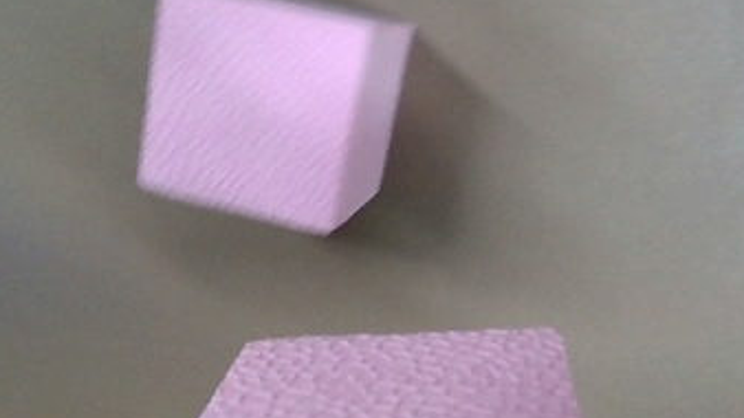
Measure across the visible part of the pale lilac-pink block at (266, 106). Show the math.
Actual span ≈ 6.2 cm
Edge pixels: (244, 213), (289, 0)
Span in the image = √((289 - 244)² + (213 - 0)²) = 218 px
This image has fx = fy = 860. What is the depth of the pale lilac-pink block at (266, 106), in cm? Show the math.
Distance = focal length · actual span / span in the image = 860 · 6.2 / 218 = 24.5 cm
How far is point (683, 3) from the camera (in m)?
0.272
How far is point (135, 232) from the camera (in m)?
0.319
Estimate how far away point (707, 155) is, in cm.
28.1
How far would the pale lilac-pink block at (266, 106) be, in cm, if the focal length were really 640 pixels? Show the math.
Distance = focal length · actual span / span in the image = 640 · 6.2 / 218 = 18.2 cm
